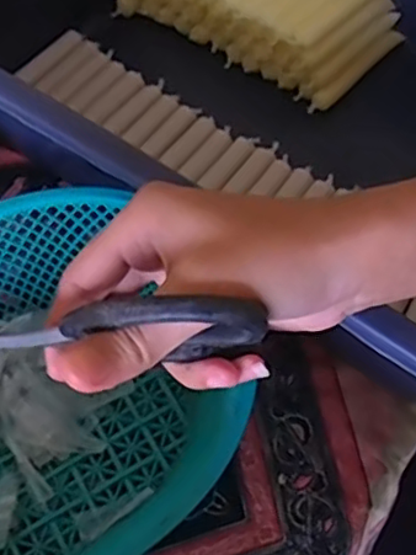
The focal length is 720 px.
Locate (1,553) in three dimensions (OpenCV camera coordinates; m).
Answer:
(-0.119, 0.164, 0.439)

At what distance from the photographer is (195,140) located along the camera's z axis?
23.62 inches

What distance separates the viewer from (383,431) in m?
0.457

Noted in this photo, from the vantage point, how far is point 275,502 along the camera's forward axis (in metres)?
0.440

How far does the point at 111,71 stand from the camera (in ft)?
2.064

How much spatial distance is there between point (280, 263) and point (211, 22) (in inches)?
17.07

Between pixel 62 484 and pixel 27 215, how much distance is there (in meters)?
0.168

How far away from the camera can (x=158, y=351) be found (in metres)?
0.249

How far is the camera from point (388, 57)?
2.146ft

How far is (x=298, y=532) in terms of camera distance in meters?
0.429

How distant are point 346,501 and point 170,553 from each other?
11.2cm

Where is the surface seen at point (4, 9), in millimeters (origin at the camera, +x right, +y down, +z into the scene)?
(-154, -207, 594)

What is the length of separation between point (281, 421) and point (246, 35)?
1.072 feet

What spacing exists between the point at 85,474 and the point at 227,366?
0.215 m

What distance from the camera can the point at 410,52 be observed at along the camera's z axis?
0.636 meters

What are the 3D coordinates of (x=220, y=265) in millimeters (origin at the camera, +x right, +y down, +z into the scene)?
(5, -4, 245)

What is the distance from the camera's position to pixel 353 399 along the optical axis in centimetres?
47.0
